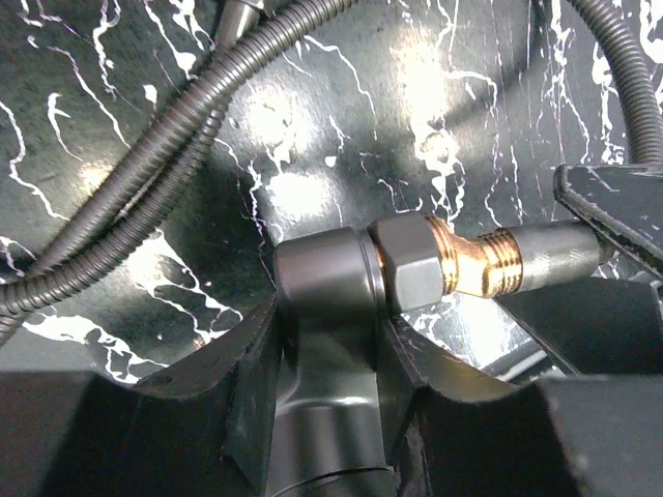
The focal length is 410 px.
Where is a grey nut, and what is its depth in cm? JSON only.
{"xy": [404, 238], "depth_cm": 11.1}
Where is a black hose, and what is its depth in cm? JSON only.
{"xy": [623, 51], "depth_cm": 19.8}
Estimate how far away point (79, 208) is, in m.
0.183
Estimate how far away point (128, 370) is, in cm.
21.6
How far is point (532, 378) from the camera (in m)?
0.335
